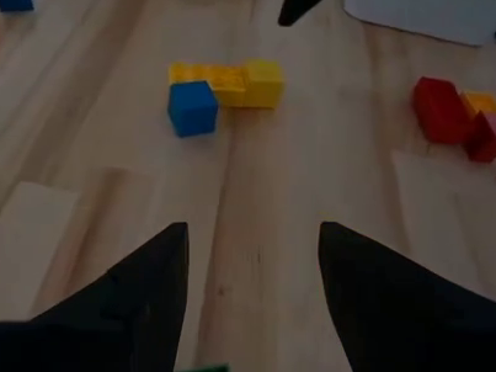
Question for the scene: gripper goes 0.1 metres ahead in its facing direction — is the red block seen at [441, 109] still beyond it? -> Yes
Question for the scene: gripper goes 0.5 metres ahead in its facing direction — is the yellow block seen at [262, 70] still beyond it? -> No
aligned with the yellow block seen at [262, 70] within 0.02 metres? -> No
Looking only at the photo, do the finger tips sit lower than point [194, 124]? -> Yes.
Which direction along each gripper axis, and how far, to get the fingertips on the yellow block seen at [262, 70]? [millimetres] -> Go 24 millimetres right, 22 millimetres up and 246 millimetres forward.
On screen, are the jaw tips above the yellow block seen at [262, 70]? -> No.
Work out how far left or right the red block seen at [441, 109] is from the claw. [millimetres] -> 184 millimetres right or so.
